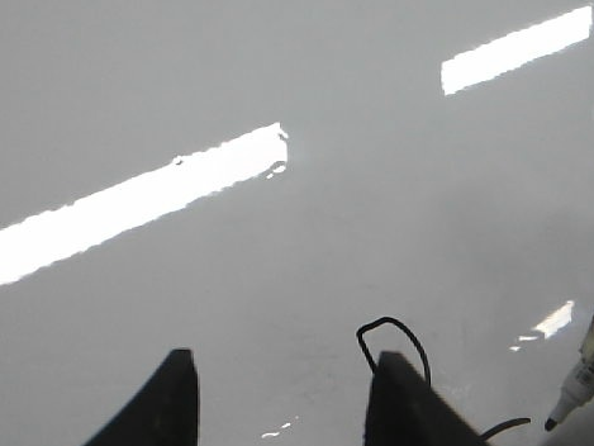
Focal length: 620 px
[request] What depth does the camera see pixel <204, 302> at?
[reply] 32.9 cm.
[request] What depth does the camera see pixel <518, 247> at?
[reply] 41.0 cm.
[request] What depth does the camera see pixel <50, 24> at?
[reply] 38.6 cm.
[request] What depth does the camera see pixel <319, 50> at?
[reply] 44.6 cm.
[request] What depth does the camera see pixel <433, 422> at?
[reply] 8.8 cm.
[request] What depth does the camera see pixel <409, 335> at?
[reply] 35.4 cm.
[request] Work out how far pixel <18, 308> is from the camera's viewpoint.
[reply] 30.1 cm.
